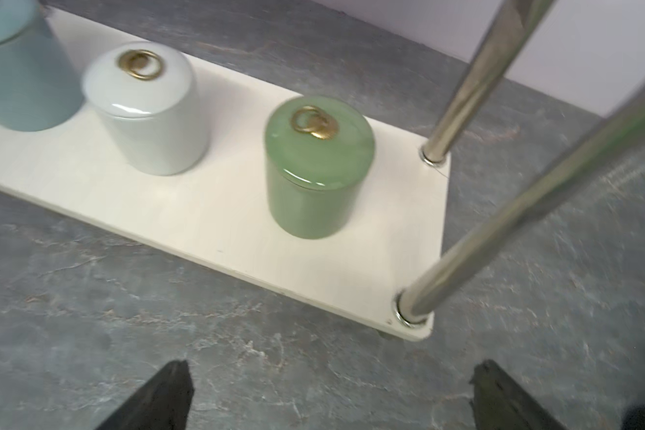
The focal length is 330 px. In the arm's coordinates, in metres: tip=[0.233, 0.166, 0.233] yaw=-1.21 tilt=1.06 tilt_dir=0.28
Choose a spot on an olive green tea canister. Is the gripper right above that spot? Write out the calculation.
Olive green tea canister: pixel (320, 135)
Where the gripper would land: (291, 414)
Offset right in the picture ≈ 0.001 m
Offset up in the picture ≈ 0.145 m
Picture right, in the arm's axes = (cos(yaw), sin(yaw)) = (cos(-1.21), sin(-1.21)) = (0.353, -0.936)
Picture up, in the arm's axes = (-sin(yaw), cos(yaw)) = (0.936, 0.353)
Move = offset right · picture right + offset up · picture up = 0.001 · (0.353, -0.936) + 0.145 · (0.936, 0.353) = (0.136, 0.050) m
Goal = tip + move = (0.233, 0.166) + (0.136, 0.050) = (0.369, 0.216) m
Length of the move = √(0.136² + 0.050²) = 0.145 m
Lined up (within 0.02 m)? 0.145 ≥ 0.02, so no
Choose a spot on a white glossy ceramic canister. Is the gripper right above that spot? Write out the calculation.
White glossy ceramic canister: pixel (140, 88)
Where the gripper would land: (291, 414)
Offset right in the picture ≈ -0.126 m
Offset up in the picture ≈ 0.175 m
Picture right, in the arm's axes = (cos(yaw), sin(yaw)) = (cos(-1.21), sin(-1.21)) = (0.353, -0.936)
Picture up, in the arm's axes = (-sin(yaw), cos(yaw)) = (0.936, 0.353)
Move = offset right · picture right + offset up · picture up = -0.126 · (0.353, -0.936) + 0.175 · (0.936, 0.353) = (0.119, 0.180) m
Goal = tip + move = (0.233, 0.166) + (0.119, 0.180) = (0.352, 0.346) m
Length of the move = √(0.119² + 0.180²) = 0.216 m
Lined up (within 0.02 m)? 0.216 ≥ 0.02, so no
